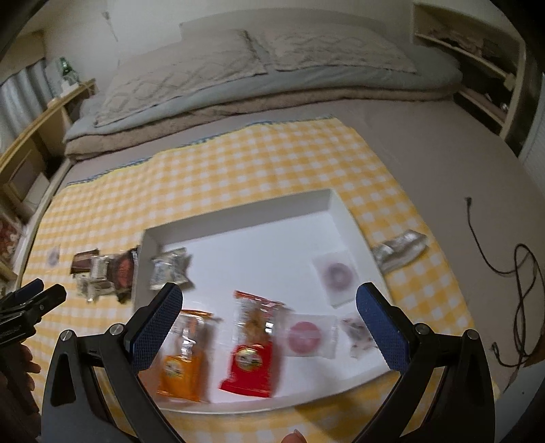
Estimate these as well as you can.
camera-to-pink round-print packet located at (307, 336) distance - 221 mm
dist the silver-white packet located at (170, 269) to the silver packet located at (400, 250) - 330 mm
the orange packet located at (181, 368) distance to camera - 189 mm
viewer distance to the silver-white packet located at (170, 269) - 272 mm
